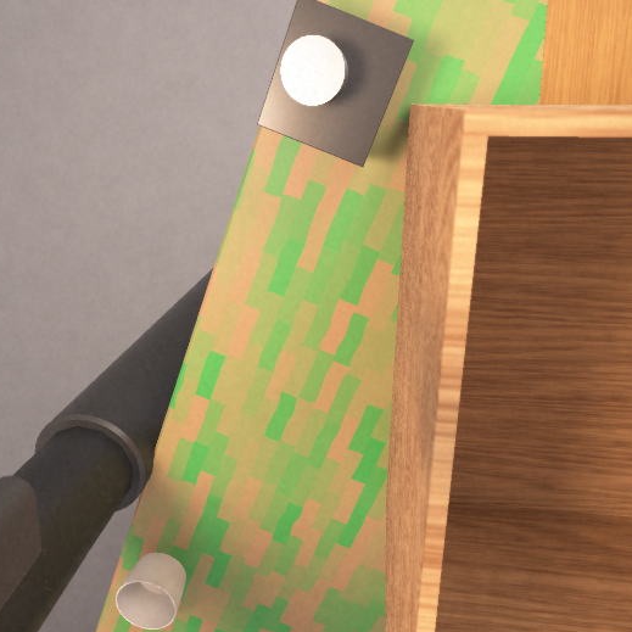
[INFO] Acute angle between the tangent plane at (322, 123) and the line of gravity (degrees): 90
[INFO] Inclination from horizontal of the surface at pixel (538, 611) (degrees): 90
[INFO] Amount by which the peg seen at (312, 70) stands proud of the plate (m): 0.025
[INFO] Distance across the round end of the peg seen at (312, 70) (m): 0.031
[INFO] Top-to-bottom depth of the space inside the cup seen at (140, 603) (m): 0.033
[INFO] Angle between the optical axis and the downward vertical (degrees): 21
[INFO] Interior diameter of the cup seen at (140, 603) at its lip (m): 0.049
